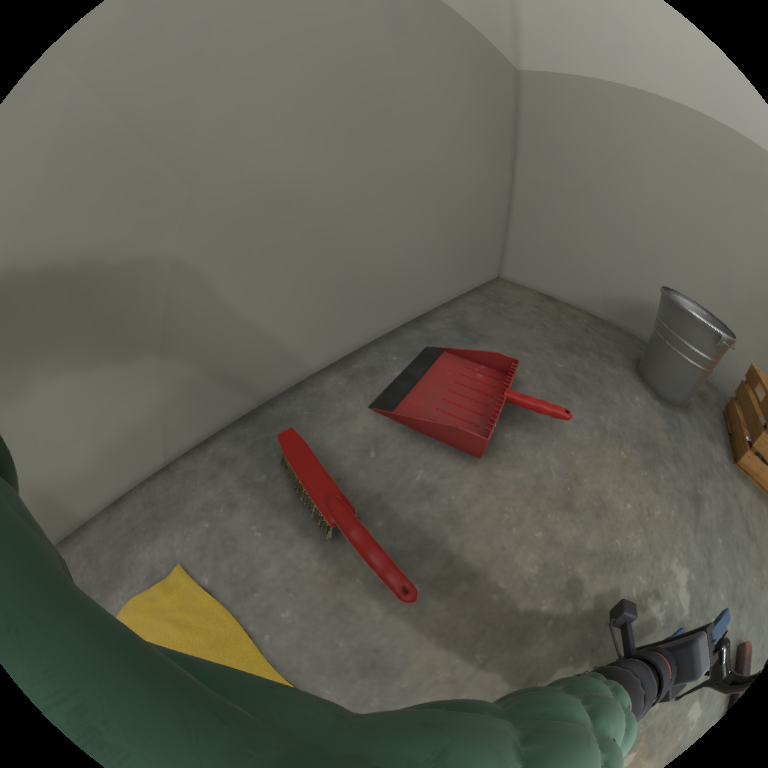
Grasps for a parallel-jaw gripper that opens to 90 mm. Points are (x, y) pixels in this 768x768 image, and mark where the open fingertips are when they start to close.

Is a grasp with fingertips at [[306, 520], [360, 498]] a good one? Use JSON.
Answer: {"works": true}

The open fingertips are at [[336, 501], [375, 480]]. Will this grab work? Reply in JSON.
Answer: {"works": false, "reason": "finger_hits_object"}

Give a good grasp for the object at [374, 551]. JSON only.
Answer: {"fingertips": [[315, 523], [355, 500]]}

